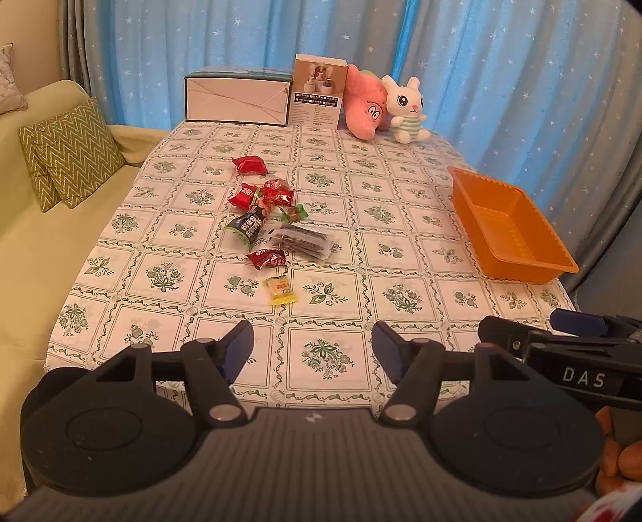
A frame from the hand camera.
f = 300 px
Which is farther out, the spot at (233,201) or the spot at (124,69)? the spot at (124,69)
Which is farther out, the spot at (415,173) or the spot at (175,222)? the spot at (415,173)
Which is farther out, the spot at (87,173) or the spot at (131,315)? the spot at (87,173)
Depth of the spot at (270,168) from the viewer in inches? 22.3 inches
